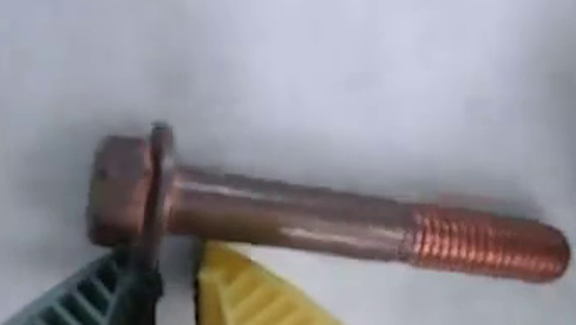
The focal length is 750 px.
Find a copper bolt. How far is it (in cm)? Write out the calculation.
Position in the image: (148, 196)
Edge pixels: (92, 177), (567, 262)
Size in the image = √((567 − 92)² + (262 − 177)²) = 483 px
Physical size ≈ 8.6 cm
Distance from the camera = focal length × physical size ÷ size in the image = 750 × 8.6 ÷ 483 = 13.4 cm
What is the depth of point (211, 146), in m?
0.14
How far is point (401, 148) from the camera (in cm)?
13.9
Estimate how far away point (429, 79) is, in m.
0.14
